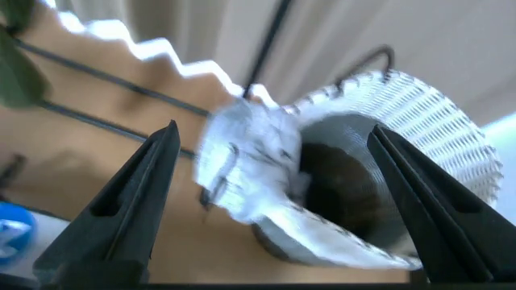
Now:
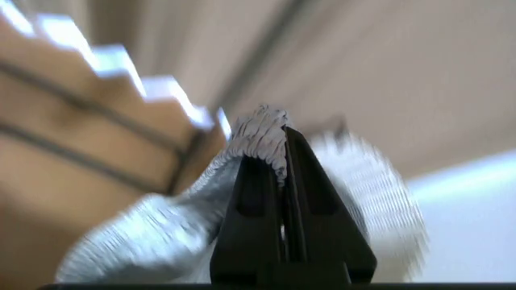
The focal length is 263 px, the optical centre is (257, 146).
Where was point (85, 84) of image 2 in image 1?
[141, 71]
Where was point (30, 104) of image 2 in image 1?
[99, 93]
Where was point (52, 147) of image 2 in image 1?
[121, 128]
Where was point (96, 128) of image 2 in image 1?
[155, 108]
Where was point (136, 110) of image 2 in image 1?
[187, 89]
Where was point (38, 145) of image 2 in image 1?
[110, 127]
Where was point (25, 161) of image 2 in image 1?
[103, 141]
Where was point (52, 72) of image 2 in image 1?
[112, 65]
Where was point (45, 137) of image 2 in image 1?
[115, 120]
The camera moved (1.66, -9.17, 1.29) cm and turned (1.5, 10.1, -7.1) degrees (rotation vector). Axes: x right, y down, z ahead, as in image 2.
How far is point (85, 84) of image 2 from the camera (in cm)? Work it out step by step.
Same point in image 1: (141, 71)
Lens distortion: small
Without the rotation = (141, 71) rotated by (-1.5, -10.1, 7.1) degrees = (93, 53)
Shift in y = 53 - 84 = -31 px
Pixels from centre = 53 - 146 = -93 px
Depth = (focal length × move down - pixels from centre × move ahead) / shift = (263 × (-9.17) - (-93) × 1.29) / (-31) = (-2411.71 - (-119.97)) / (-31) = -2291.74 / (-31) = 73.9 cm
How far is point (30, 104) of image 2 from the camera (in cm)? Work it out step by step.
Same point in image 1: (99, 93)
Lens distortion: small
Without the rotation = (99, 93) rotated by (-1.5, -10.1, 7.1) degrees = (38, 69)
Shift in y = 69 - 104 = -35 px
Pixels from centre = 69 - 146 = -77 px
Depth = (focal length × move down - pixels from centre × move ahead) / shift = (263 × (-9.17) - (-77) × 1.29) / (-35) = (-2411.71 - (-99.33)) / (-35) = -2312.38 / (-35) = 66.1 cm
